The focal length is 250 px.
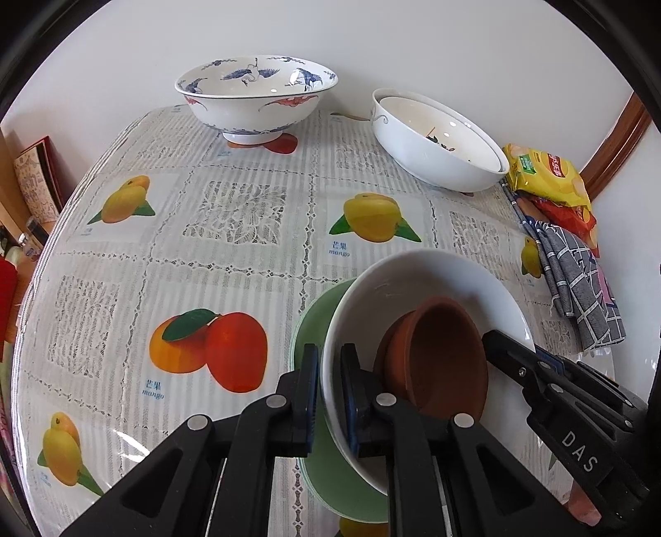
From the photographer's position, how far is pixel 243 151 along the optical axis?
0.239 meters

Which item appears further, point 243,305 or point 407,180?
point 407,180

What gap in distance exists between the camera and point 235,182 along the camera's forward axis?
21.5cm

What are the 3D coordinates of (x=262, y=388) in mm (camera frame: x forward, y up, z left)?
(146, -62, 40)

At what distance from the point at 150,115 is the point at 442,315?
46.1 centimetres

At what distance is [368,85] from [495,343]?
382 mm

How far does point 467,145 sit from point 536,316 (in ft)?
0.847

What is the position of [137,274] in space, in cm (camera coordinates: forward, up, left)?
(15.8, 1.0, 14.6)

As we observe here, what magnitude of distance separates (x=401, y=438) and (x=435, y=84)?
451mm

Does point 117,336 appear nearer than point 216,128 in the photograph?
Yes

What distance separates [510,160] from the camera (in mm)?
310

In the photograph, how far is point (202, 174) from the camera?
21.3 cm

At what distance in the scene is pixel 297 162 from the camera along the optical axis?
24.4 cm

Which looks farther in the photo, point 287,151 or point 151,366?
point 287,151

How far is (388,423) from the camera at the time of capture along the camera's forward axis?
6.9cm

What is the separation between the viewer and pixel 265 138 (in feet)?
0.814

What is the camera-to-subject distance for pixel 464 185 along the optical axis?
9.31 inches

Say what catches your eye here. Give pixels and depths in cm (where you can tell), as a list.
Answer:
- terracotta dish [437, 359]: 12.3 cm
- green plate [313, 326]: 12.5 cm
- table [231, 231]: 19.0 cm
- white bowl [417, 297]
